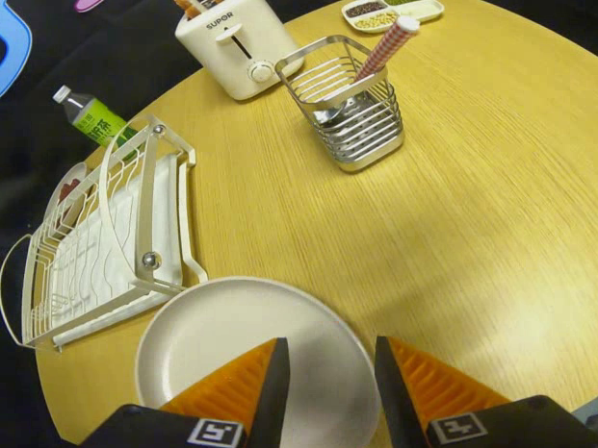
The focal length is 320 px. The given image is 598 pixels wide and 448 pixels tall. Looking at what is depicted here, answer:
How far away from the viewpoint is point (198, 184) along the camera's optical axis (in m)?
0.373

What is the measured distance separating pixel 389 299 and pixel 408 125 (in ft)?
0.597

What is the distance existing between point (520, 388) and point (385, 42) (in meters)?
0.256

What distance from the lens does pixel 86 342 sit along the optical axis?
363 mm

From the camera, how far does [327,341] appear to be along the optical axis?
19.4 cm

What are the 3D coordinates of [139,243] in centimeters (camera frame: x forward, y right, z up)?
(23.6, -13.2, -1.9)

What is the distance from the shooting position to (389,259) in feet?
0.728

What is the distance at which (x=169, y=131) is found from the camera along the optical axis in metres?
0.374

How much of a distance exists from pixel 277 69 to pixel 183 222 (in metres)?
0.196

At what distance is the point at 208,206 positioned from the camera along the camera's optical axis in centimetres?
34.4

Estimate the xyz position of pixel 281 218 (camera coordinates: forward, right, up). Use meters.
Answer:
(0.287, -0.016, 0.005)

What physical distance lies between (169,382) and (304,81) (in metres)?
0.424

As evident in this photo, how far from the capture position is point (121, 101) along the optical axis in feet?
2.045

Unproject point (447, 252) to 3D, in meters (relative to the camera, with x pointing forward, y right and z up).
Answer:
(0.203, 0.103, -0.023)

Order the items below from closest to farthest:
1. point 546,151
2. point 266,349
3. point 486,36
point 266,349 → point 546,151 → point 486,36

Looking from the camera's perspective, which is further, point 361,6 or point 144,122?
point 144,122

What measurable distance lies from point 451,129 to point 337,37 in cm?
13.8

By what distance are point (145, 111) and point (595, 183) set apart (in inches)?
29.82

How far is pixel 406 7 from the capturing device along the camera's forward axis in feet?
1.140

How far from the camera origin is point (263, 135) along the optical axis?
14.10 inches

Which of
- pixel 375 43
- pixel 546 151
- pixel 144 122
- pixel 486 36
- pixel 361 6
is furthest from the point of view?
pixel 144 122

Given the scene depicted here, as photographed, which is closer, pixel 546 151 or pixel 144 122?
pixel 546 151

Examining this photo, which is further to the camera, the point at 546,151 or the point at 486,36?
the point at 486,36
